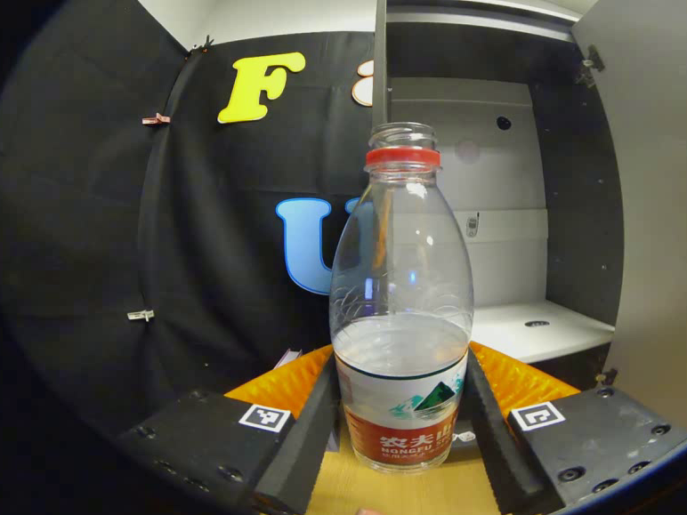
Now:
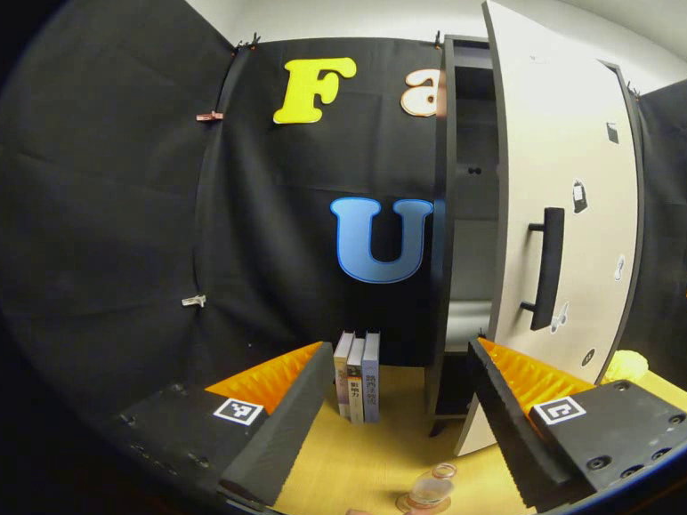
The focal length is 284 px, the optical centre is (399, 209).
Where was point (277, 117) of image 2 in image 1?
[221, 117]
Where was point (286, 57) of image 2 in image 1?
[235, 56]
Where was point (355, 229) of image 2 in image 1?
[303, 234]
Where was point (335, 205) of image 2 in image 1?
[281, 207]
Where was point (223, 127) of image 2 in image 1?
[170, 131]
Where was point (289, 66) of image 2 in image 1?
[237, 64]
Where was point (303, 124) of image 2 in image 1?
[248, 122]
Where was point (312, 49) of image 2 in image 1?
[263, 47]
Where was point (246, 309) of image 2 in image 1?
[197, 327]
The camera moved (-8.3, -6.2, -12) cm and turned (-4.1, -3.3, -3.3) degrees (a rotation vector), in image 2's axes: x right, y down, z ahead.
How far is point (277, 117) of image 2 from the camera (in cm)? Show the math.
Match in image 1: (221, 117)
Lens distortion: too large to triangulate
Depth ≈ 86.9 cm
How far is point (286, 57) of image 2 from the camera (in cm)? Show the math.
Match in image 1: (235, 56)
Lens distortion: too large to triangulate
Depth ≈ 88.3 cm
